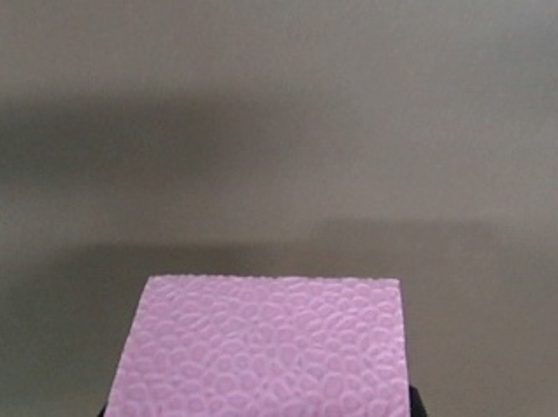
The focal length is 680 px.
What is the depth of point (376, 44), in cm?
21.5
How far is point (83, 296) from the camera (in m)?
0.242
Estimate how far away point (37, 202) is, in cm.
23.4
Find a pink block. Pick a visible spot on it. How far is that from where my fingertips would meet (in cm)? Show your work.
Where the fingertips would meet: pixel (266, 414), depth ≈ 16.4 cm
Pink block: pixel (258, 396), depth ≈ 12.7 cm
Ahead = object depth − fingertip depth = 12.7 − 16.4 = -3.7 cm
Right of the fingertips ≈ 0.1 cm
Down from the fingertips ≈ -1.7 cm
Total distance = √(ahead² + right² + down²) = √((-3.7)² + 0.1² + (-1.7)²) = 4.1 cm
